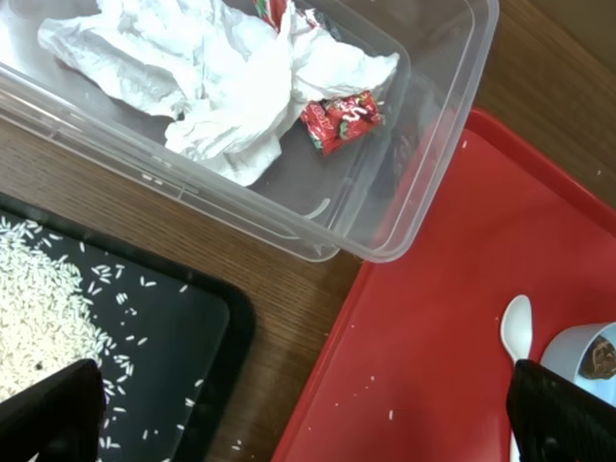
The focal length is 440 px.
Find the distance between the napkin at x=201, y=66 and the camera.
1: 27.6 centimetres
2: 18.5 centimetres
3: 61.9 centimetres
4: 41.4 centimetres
1

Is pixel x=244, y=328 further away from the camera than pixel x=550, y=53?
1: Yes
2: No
2

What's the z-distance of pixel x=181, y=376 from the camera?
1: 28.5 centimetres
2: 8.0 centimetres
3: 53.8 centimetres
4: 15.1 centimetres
1

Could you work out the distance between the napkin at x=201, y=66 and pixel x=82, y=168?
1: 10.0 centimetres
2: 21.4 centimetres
1

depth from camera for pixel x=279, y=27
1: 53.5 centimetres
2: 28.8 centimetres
2

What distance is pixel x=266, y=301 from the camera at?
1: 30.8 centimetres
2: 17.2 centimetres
1

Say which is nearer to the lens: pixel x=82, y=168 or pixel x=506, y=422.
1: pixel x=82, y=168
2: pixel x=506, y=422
1

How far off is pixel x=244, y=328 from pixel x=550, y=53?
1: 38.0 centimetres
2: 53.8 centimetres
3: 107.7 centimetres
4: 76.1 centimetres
1

